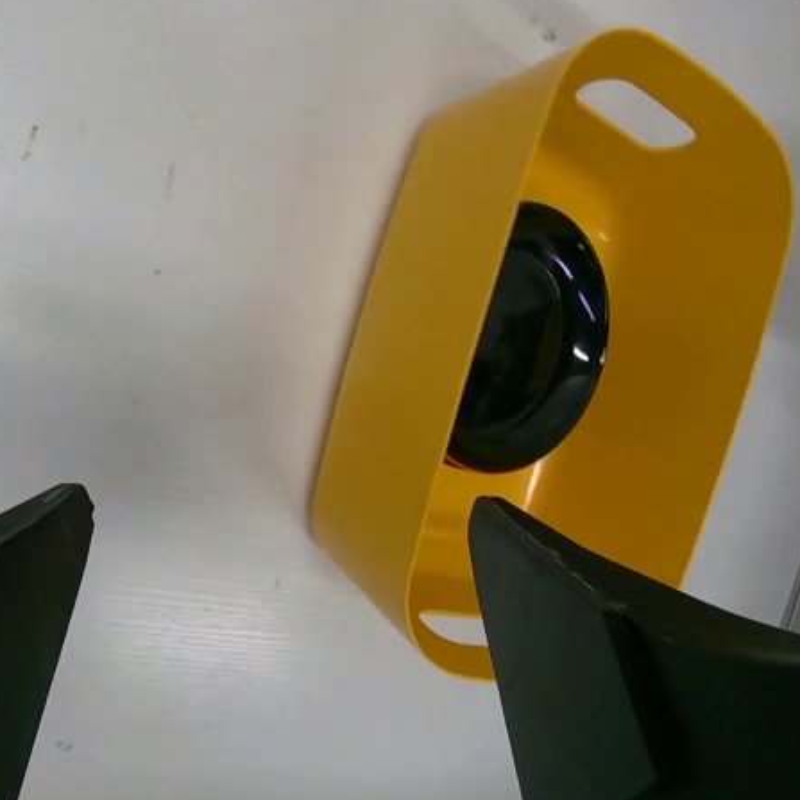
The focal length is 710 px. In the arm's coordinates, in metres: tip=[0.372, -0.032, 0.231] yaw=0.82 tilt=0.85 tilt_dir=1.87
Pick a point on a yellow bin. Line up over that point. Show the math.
Yellow bin: at (688, 222)
Spot straight below the gripper: (71, 393)
Offset right in the picture ≈ 0.359 m
Offset up in the picture ≈ 0.093 m
Picture right, in the arm's axes = (cos(yaw), sin(yaw)) = (cos(0.82), sin(0.82)) = (0.682, 0.731)
Picture up, in the arm's axes = (-sin(yaw), cos(yaw)) = (-0.731, 0.682)
Move = offset right × picture right + offset up × picture up = 0.359 × (0.682, 0.731) + 0.093 × (-0.731, 0.682) = (0.177, 0.326) m
New position = tip + move = (0.372, -0.032) + (0.177, 0.326) = (0.549, 0.294) m
Length of the move = √(0.177² + 0.326²) = 0.371 m
Lined up before moving (within 0.02 m)? 0.371 ≥ 0.02, so no
